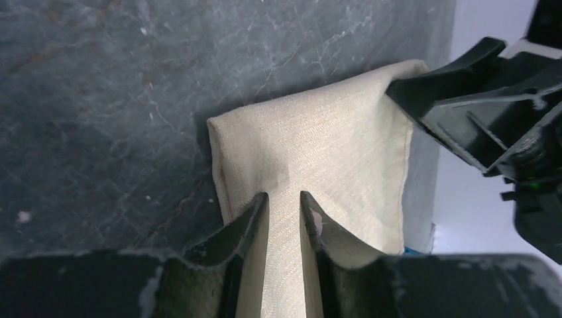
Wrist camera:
left/right shift for the cloth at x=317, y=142:
2 cm to the right
